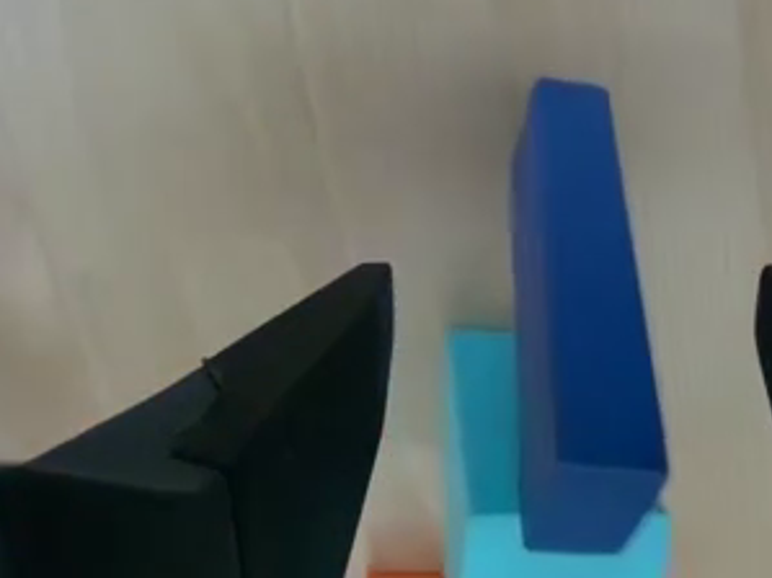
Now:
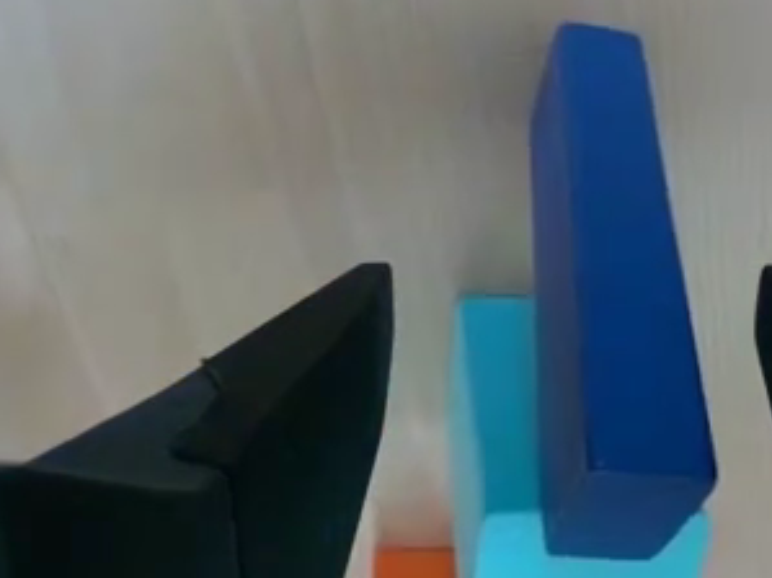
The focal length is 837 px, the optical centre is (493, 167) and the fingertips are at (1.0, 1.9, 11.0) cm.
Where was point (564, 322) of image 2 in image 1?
[538, 342]
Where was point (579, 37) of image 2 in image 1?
[553, 90]
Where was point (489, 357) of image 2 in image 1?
[475, 383]
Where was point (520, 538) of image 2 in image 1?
[500, 536]
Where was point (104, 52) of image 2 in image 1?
[124, 107]
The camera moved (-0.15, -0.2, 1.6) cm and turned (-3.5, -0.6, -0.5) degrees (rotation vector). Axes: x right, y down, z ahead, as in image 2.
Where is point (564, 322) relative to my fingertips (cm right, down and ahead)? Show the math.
Match in image 1: (538, 342)
Lens distortion: small
Corrected for the turn = (538, 342) rotated by (3.5, 0.6, 0.5) degrees = (545, 290)
Disparity in y = 290 - 322 = -32 px
Pixels from centre = 290 - 167 = 123 px
Depth = (focal length · move down - pixels from centre · move ahead) / disparity = (837 · (-0.2) - 123 · 1.6) / (-32) = (-167.4 - 196.8) / (-32) = -364.2 / (-32) = 11.4 cm
Right of the camera = (x - centre x) · depth / focal length = (564 - 493) · 11.4 / 837 = 1.0 cm
Down from the camera = (y - centre y) · depth / focal length = (322 - 167) · 11.4 / 837 = 2.1 cm
From the fingertips = (right, down, depth) - fingertips = (1.0, 2.1, 11.4) - (1.0, 1.9, 11.0) = (0.0, 0.2, 0.4) cm
Between the fingers? yes
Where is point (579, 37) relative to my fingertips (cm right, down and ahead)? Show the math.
Match in image 1: (553, 90)
Lens distortion: small
Corrected for the turn = (553, 90) rotated by (3.5, 0.6, 0.5) degrees = (563, 39)
Disparity in x = 563 - 579 = -16 px
Pixels from centre = 563 - 493 = 70 px
Depth = (focal length · move right - pixels from centre · move ahead) / disparity = (837 · (-0.15) - 70 · 1.6) / (-16) = (-125.55 - 112) / (-16) = -237.55 / (-16) = 14.8 cm
Right of the camera = (x - centre x) · depth / focal length = (579 - 493) · 14.8 / 837 = 1.5 cm
Down from the camera = (y - centre y) · depth / focal length = (37 - 167) · 14.8 / 837 = -2.3 cm
From the fingertips = (right, down, depth) - fingertips = (1.5, -2.3, 14.8) - (1.0, 1.9, 11.0) = (0.5, -4.2, 3.8) cm
Between the fingers? no
